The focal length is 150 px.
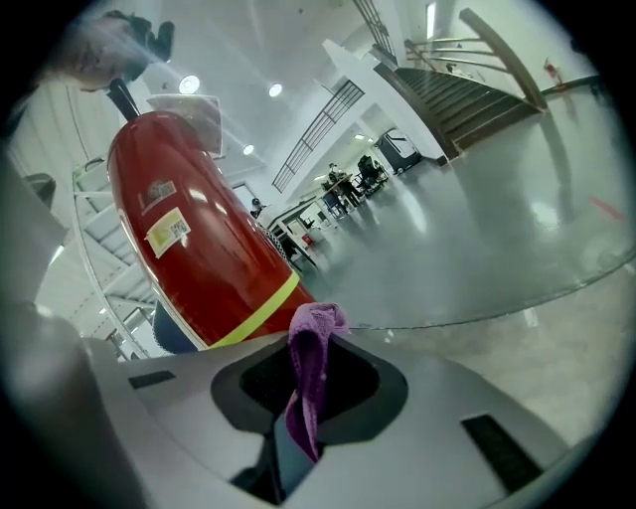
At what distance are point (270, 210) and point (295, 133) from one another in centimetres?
498.9

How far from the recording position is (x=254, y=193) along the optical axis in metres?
6.212

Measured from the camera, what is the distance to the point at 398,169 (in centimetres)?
300.7

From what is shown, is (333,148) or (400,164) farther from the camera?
(333,148)

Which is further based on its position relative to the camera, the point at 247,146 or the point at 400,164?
the point at 247,146

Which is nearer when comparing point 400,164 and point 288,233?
point 288,233

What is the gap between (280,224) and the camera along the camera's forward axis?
202.7cm

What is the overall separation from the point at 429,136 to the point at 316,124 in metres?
4.940

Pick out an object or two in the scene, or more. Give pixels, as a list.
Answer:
- red cylinder (204, 253)
- cloth (310, 384)

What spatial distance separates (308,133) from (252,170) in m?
3.210

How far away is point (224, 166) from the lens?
4906mm

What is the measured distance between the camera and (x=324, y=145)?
471.0 cm

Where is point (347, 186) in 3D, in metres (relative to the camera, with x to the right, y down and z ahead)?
(0.787, -1.732, 3.396)

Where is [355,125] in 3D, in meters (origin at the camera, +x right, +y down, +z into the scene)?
(1.359, -4.441, 4.004)

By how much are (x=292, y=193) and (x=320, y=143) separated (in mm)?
2564

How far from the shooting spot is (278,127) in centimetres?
488.6

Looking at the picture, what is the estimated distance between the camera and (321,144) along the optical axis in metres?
4.728

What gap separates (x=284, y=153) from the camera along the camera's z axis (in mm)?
5532
